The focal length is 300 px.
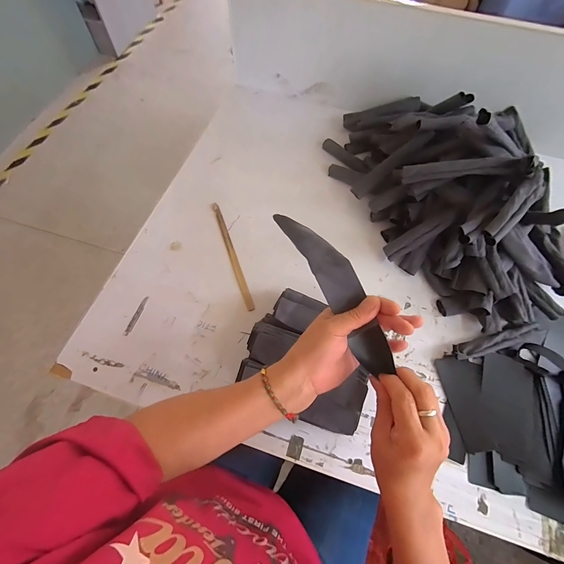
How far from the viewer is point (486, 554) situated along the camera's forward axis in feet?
3.553

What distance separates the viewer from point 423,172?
559mm

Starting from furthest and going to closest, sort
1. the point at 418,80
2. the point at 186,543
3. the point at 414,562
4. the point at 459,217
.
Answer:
the point at 418,80, the point at 459,217, the point at 414,562, the point at 186,543

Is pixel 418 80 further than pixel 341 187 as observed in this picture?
Yes

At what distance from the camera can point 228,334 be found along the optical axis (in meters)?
0.562

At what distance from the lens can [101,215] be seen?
1717 millimetres

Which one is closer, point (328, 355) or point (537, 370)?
point (328, 355)

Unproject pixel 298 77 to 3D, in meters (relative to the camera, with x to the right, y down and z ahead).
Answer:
(0.045, -0.563, 0.838)

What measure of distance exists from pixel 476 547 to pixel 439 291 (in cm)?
113.4

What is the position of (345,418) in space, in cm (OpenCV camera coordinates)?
(9.4, 20.1, 44.8)

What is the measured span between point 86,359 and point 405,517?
529 millimetres

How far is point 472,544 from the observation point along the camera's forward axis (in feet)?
3.461

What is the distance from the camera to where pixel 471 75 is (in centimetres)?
83.2

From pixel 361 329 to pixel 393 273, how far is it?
13.24 inches

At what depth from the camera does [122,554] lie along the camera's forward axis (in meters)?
0.204

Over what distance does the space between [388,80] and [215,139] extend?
505 mm

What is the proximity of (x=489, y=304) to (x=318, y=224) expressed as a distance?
350mm

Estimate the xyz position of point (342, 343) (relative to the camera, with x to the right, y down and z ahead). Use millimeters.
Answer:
(65, 66, 326)

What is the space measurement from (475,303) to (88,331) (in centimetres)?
70.6

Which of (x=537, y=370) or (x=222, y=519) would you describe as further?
(x=537, y=370)

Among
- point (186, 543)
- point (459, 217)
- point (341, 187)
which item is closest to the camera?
point (186, 543)

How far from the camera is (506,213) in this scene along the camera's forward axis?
495mm

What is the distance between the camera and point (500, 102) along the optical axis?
854 millimetres
